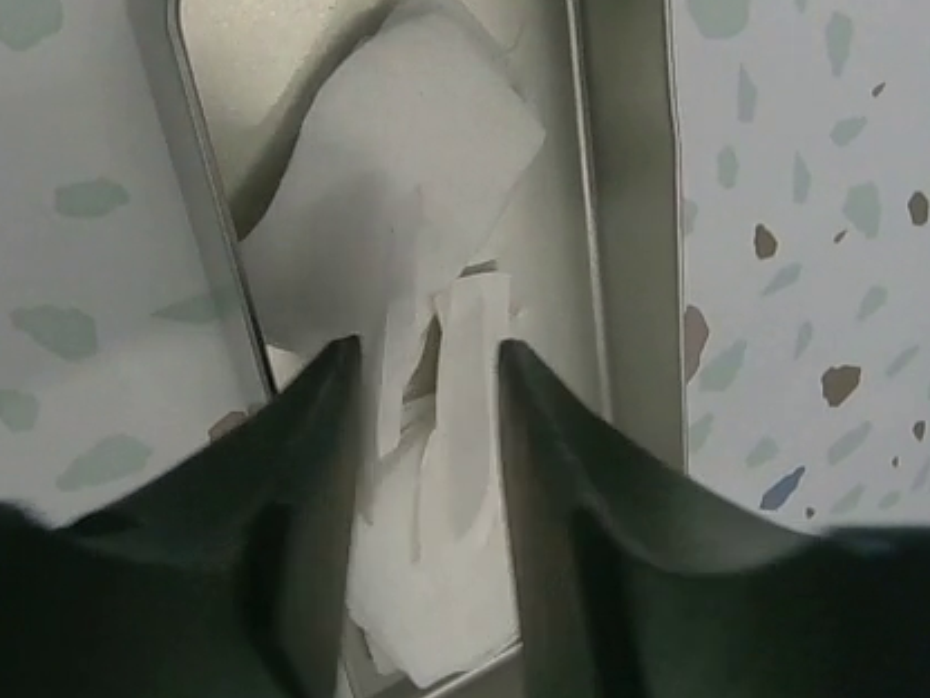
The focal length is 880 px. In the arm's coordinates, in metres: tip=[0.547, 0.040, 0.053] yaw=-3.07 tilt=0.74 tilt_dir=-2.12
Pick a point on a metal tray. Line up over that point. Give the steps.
Metal tray: at (618, 108)
Going straight down, the gripper lands at: (372, 318)
Gap right in the picture ≈ 0.062 m
Gap up in the picture ≈ 0.036 m
Picture right, in the arm's axes = (cos(yaw), sin(yaw)) = (cos(-3.07), sin(-3.07)) = (-0.997, -0.072)
Picture up, in the arm's axes = (-sin(yaw), cos(yaw)) = (0.072, -0.997)
Move = gap right × picture right + gap up × picture up = 0.062 × (-0.997, -0.072) + 0.036 × (0.072, -0.997) = (-0.059, -0.040) m
Target = tip + move = (0.547, 0.040) + (-0.059, -0.040) = (0.488, 0.000) m
Length of the move = √((-0.059)² + (-0.040)²) = 0.071 m
Lined up to begin with (within 0.02 m)? 0.071 ≥ 0.02, so no
